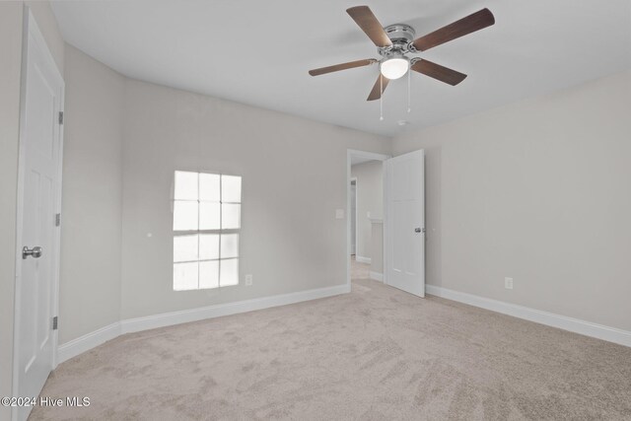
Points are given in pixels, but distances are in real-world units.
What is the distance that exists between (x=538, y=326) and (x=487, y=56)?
106 inches

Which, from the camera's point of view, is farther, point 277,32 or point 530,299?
point 530,299

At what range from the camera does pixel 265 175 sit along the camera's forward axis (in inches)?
148

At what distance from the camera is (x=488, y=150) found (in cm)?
374

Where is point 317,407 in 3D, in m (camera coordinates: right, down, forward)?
(0.01, 1.15, 1.79)

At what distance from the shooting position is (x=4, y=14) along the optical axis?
131cm

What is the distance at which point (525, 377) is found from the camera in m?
2.14

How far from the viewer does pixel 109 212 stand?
2.75m

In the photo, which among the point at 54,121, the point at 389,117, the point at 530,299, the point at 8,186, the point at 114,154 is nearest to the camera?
the point at 8,186

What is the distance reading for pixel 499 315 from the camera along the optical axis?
3.46m

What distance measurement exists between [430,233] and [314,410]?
326 centimetres

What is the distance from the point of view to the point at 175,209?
3158 mm

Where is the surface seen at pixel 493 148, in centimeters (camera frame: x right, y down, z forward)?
(215, -75, 370)

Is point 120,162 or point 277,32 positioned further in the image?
point 120,162

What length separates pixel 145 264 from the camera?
3.01 metres

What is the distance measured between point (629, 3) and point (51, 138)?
382 cm

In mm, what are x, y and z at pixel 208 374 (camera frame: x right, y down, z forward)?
(-753, 1152, 2156)

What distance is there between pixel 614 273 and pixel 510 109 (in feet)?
6.38

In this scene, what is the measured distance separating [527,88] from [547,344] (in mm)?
2459

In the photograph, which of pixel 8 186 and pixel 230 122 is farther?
pixel 230 122

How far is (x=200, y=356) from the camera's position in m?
2.42

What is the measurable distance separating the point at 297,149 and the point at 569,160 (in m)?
2.96

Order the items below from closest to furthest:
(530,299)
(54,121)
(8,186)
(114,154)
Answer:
(8,186), (54,121), (114,154), (530,299)
